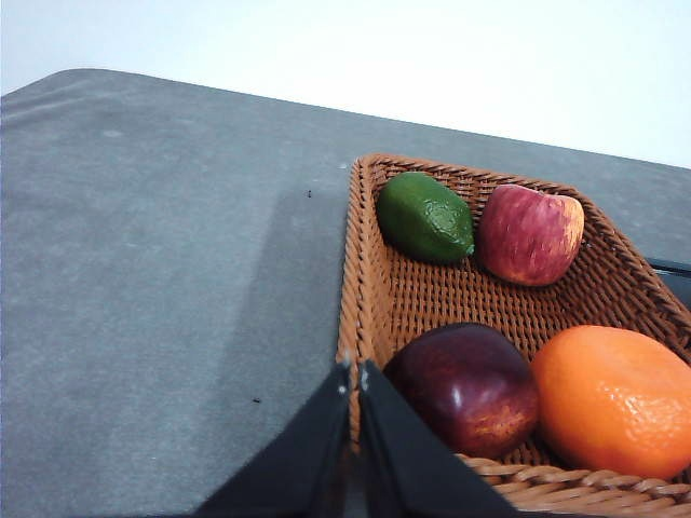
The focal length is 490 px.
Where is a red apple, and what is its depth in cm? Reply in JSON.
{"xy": [531, 229], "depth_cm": 33.0}
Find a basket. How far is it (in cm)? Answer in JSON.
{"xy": [396, 297], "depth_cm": 33.2}
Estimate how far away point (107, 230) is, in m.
0.36
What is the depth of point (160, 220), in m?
0.38
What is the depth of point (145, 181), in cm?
43.1
